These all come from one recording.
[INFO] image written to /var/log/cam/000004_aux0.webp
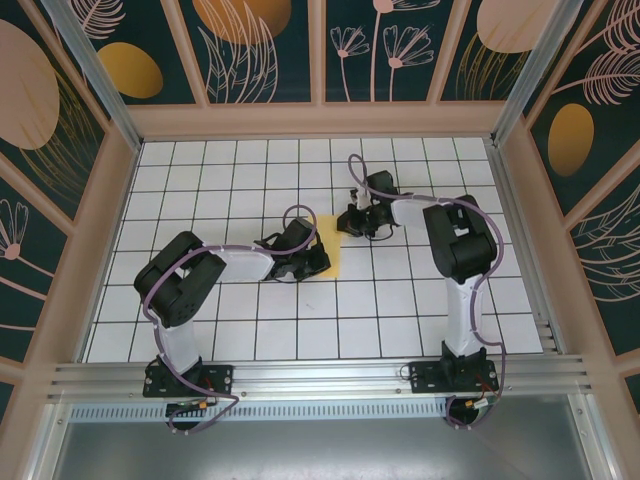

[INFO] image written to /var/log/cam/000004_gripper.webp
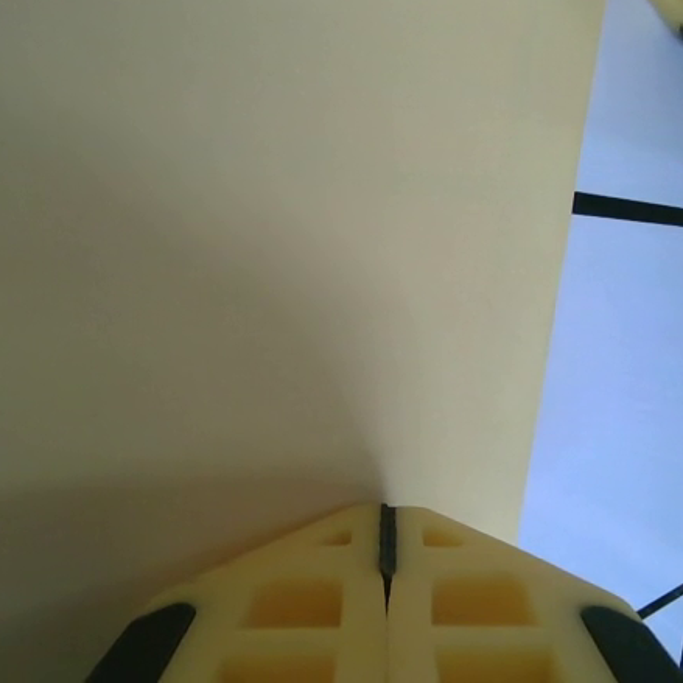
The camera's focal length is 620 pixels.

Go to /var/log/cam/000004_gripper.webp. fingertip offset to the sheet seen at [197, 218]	left 0.9 inches / up 2.0 inches / back 0.1 inches
